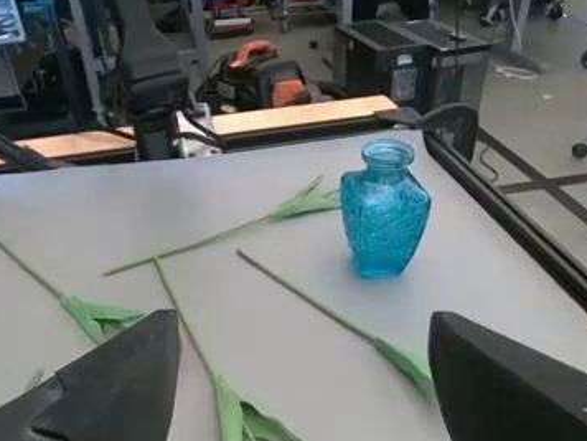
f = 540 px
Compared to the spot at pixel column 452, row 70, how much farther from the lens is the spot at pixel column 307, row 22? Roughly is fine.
1925 mm.
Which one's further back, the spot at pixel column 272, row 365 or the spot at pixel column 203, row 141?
The spot at pixel column 203, row 141.
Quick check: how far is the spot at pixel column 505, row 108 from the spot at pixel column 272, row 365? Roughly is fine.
2884 mm.
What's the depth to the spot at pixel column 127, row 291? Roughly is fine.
509 mm.
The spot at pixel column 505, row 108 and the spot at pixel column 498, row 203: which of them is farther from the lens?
The spot at pixel column 505, row 108.
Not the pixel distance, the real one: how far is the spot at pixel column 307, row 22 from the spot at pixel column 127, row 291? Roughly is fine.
3997 mm.
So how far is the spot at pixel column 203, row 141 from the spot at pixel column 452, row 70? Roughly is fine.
1770 mm.
